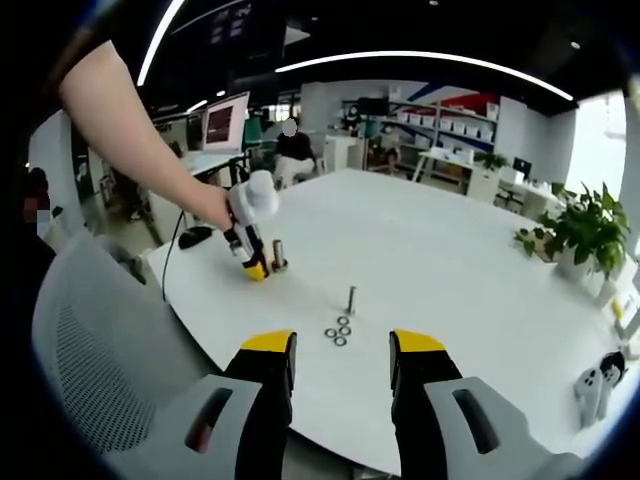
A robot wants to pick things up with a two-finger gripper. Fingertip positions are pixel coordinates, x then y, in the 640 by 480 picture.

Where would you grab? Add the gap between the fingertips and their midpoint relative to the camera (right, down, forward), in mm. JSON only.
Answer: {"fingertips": [[265, 257], [292, 252]], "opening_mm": 55, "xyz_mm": [-110, 30, 411]}

